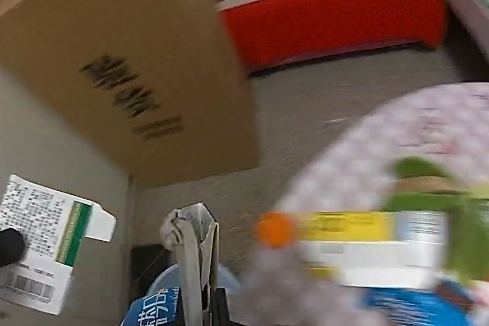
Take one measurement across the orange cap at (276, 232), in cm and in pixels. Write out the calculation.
Actual size ≈ 3.0 cm
Edges: (276, 212), (276, 248)
Size in pixels = 248 − 212 = 36 px
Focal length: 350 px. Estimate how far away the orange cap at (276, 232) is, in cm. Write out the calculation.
Distance from the camera = focal length × actual size / size in pixels = 350 × 3.0 / 36 = 29.2 cm
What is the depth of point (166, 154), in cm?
104.5
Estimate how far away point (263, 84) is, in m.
1.23
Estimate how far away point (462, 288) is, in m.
0.19
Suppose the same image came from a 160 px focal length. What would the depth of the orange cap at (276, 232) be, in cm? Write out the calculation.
Distance from the camera = focal length × actual size / size in pixels = 160 × 3.0 / 36 = 13.3 cm
